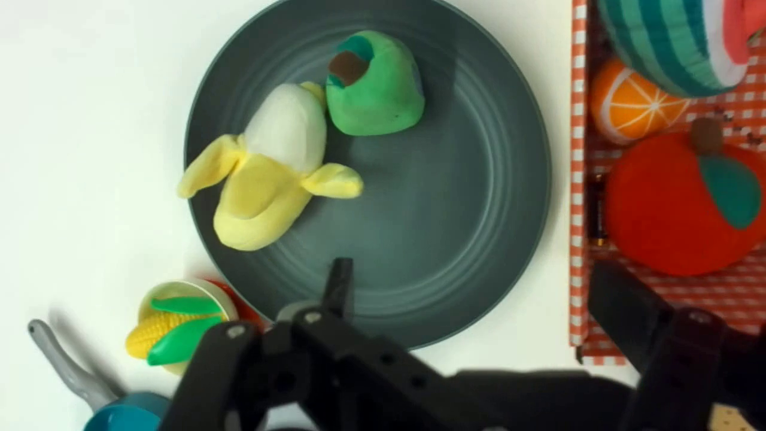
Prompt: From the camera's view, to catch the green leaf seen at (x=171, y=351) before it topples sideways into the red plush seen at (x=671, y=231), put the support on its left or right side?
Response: Right.

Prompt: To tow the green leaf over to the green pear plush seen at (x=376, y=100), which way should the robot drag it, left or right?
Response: Right.

